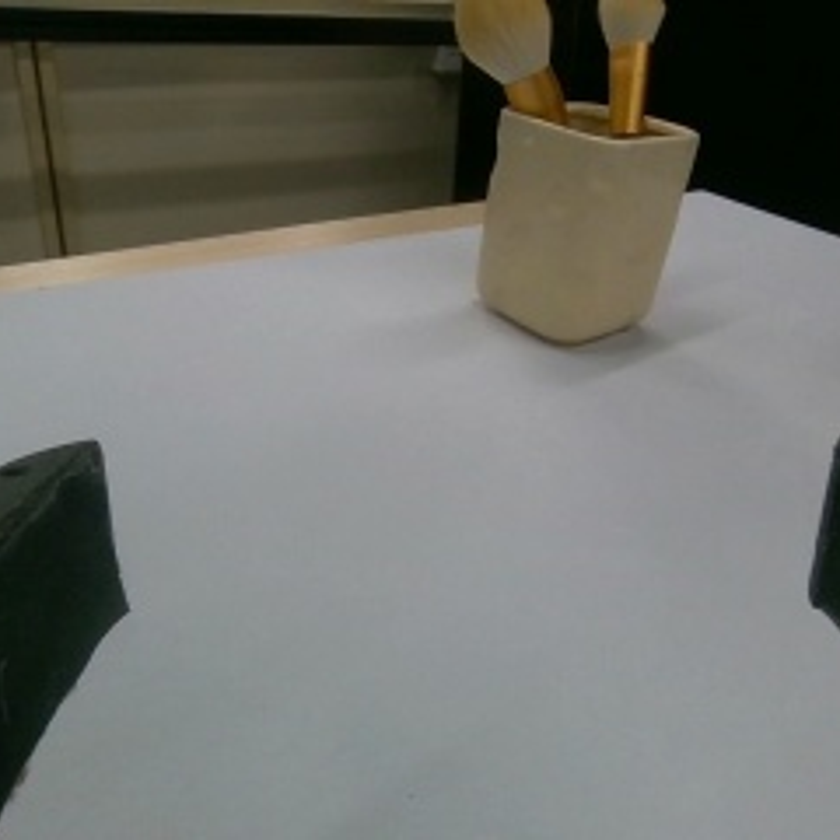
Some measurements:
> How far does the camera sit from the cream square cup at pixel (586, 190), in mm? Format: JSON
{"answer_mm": 360}
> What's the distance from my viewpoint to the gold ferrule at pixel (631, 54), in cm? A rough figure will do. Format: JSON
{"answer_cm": 35}
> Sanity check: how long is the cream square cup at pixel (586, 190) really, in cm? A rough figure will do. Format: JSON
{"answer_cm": 14}
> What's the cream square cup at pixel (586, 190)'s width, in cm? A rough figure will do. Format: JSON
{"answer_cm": 10}
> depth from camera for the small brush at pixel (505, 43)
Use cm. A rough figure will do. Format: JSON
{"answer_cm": 36}
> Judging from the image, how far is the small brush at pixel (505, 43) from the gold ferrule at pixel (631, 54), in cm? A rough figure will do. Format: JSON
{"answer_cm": 6}
